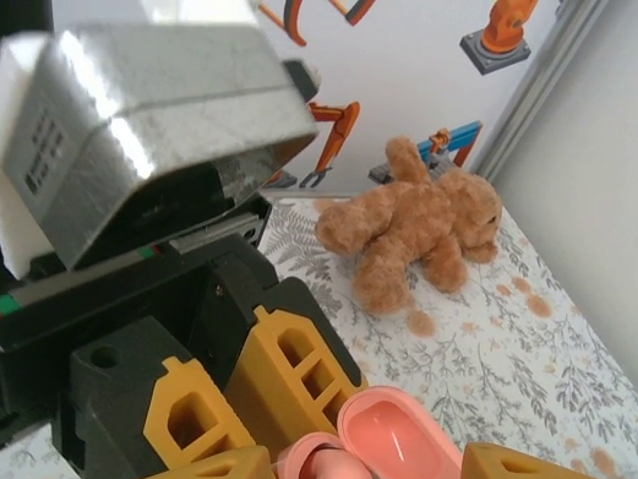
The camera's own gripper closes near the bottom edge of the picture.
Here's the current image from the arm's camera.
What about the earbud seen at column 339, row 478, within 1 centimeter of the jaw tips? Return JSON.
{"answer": false}

